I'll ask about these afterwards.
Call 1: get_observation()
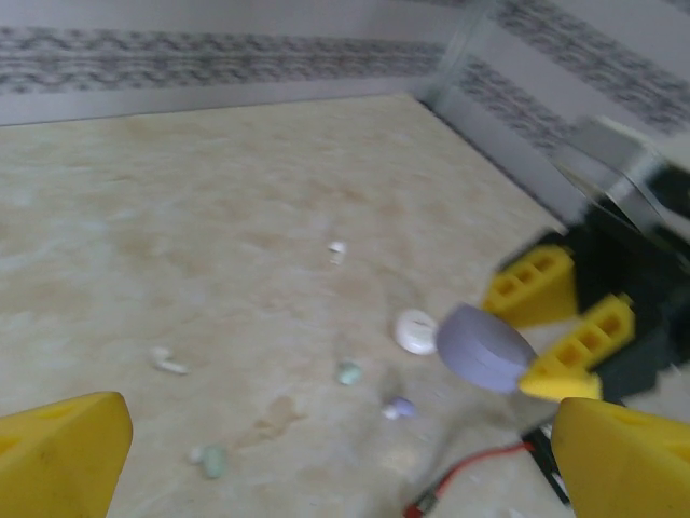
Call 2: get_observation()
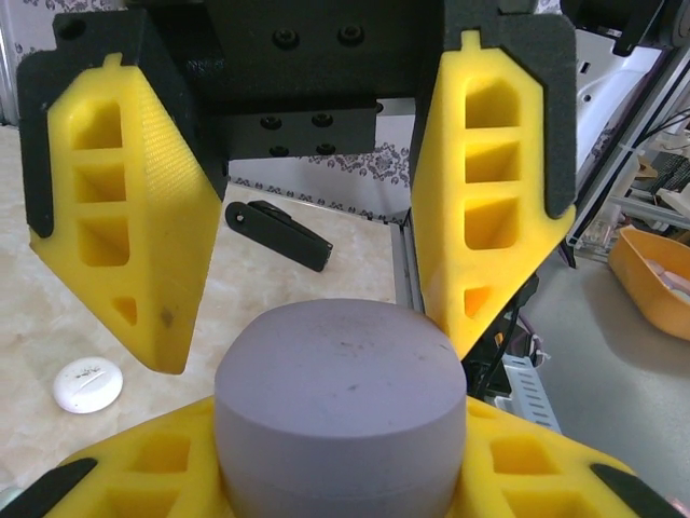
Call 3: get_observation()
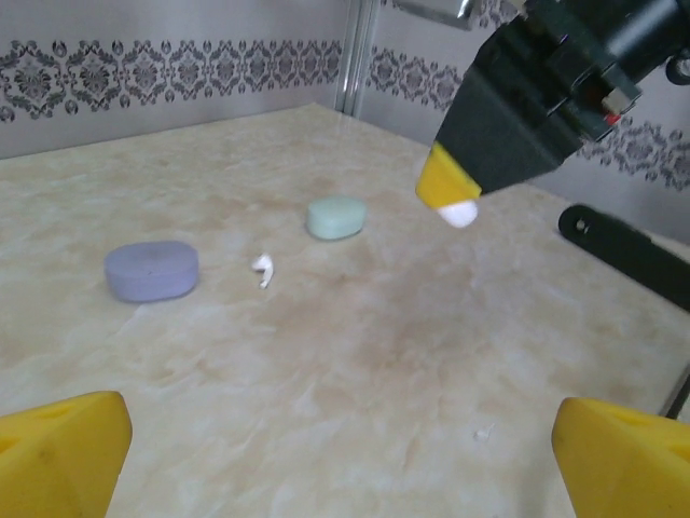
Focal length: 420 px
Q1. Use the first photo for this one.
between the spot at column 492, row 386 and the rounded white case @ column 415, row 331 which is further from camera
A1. The rounded white case @ column 415, row 331

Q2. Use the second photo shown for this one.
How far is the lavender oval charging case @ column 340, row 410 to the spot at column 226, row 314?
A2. 42.7 centimeters

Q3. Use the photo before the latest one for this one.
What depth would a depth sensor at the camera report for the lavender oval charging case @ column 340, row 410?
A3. 5.8 centimeters

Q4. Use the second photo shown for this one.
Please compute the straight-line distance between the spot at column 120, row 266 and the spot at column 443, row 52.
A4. 7.9 centimeters

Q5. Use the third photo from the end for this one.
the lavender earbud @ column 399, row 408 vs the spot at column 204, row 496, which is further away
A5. The lavender earbud @ column 399, row 408

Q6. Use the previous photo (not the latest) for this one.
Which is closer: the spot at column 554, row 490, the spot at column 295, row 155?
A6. The spot at column 554, row 490

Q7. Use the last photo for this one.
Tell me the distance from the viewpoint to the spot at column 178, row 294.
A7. 29.0 centimeters

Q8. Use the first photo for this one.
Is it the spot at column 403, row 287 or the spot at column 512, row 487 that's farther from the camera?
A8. The spot at column 403, row 287

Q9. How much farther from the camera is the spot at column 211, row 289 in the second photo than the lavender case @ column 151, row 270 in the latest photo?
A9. 21.3 centimeters

